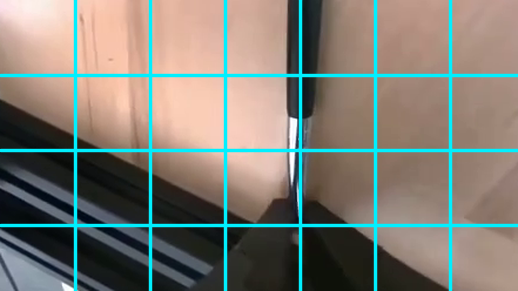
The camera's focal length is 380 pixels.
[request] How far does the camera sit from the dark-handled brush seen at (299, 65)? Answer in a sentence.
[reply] The scene depth at the dark-handled brush seen at (299, 65) is 74 millimetres.
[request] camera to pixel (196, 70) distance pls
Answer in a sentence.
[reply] Seen from the camera, pixel (196, 70) lies at a depth of 87 millimetres.
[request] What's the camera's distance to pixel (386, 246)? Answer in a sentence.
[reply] The distance from the camera to pixel (386, 246) is 94 millimetres.
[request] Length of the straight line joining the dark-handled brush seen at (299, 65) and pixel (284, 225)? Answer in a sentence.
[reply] The dark-handled brush seen at (299, 65) and pixel (284, 225) are 36 millimetres apart.
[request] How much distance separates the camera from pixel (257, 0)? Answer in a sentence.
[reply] Looking through the camera, pixel (257, 0) is about 72 millimetres away.
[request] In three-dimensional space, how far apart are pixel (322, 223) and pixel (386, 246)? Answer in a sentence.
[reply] The distance from pixel (322, 223) to pixel (386, 246) is 20 millimetres.
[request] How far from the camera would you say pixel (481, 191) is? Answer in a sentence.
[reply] The camera sees pixel (481, 191) at a depth of 76 millimetres.
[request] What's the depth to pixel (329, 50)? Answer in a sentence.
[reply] Pixel (329, 50) is at a depth of 72 millimetres.
